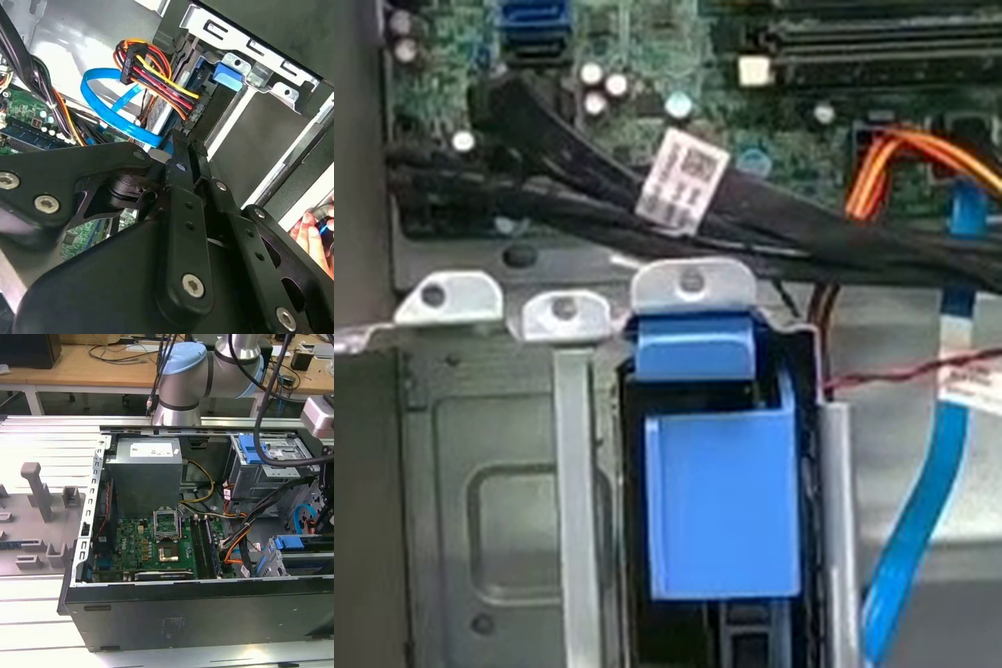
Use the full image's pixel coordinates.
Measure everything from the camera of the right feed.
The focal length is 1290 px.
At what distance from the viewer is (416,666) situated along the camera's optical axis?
0.336m

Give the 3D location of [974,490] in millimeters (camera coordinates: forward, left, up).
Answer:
(337, -81, -41)

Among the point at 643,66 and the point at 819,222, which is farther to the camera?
the point at 643,66

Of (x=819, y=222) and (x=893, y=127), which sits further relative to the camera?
(x=893, y=127)

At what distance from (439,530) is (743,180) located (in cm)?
14.1

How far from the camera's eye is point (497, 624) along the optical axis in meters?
0.338

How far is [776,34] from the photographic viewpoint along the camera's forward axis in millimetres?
304

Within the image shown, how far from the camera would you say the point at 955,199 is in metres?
0.281

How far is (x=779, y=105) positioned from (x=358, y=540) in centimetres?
14.3

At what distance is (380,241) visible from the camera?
31.2 centimetres

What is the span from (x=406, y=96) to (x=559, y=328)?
6.25 inches

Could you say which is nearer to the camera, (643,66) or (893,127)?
(893,127)

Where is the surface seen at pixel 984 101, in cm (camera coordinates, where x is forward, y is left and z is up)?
(30.8, -7.6, 5.6)

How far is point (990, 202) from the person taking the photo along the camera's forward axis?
0.916ft

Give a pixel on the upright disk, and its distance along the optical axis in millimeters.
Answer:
[728,468], 181 millimeters

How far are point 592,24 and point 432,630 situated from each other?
0.161m

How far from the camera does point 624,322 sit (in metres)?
0.182

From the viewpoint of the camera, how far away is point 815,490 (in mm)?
192
